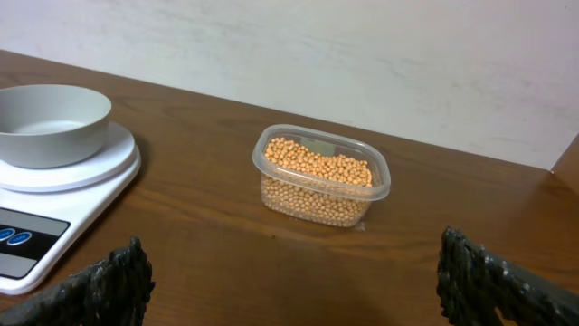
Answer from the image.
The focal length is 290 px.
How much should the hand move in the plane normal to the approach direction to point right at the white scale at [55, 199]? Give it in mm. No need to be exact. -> left 228 millimetres; down 82 millimetres
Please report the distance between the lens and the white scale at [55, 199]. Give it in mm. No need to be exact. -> 286 millimetres
